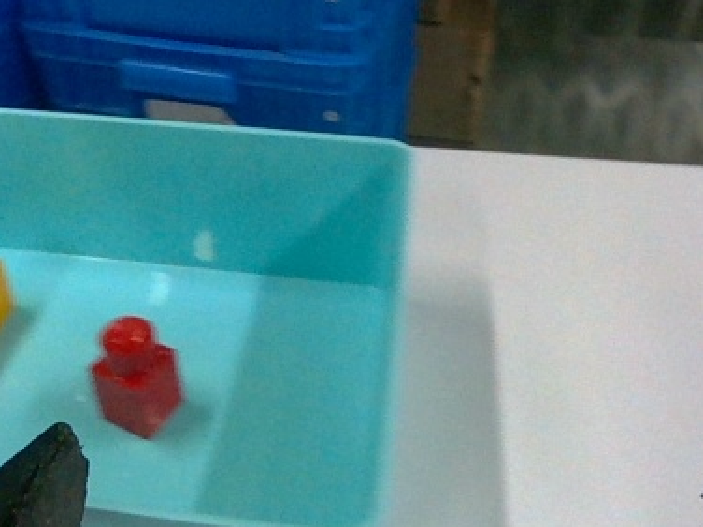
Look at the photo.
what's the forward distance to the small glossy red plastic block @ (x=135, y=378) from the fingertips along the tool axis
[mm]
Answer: Roughly 199mm.
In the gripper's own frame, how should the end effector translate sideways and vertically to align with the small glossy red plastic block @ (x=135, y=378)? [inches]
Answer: Left 3.8in, down 6.1in.
